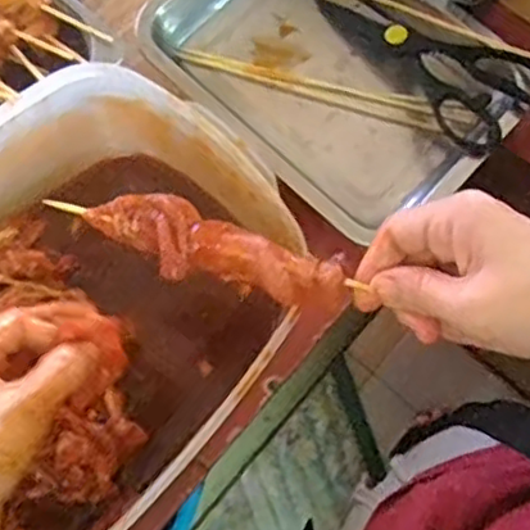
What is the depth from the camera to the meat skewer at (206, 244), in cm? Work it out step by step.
Edge pixels: (43, 201), (369, 295)
Physical size parallel to the image plane ≈ 17.4 cm
Size in pixels = √((369 − 43)² + (295 − 201)²) = 339 px
Focal length ≈ 780 px
Depth = focal length × physical size / size in pixels = 780 × 17.4 / 339 = 40.0 cm
